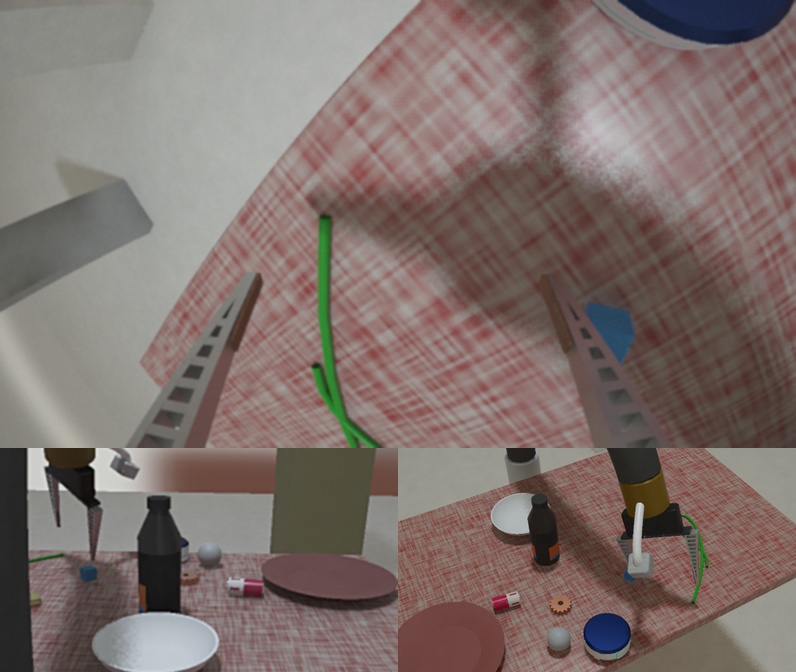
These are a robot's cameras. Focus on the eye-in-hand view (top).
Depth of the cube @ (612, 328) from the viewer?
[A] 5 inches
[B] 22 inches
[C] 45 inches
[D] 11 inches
A
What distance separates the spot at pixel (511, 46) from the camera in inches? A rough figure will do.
5 inches.
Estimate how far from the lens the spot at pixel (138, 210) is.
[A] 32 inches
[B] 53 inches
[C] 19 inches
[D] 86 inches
B
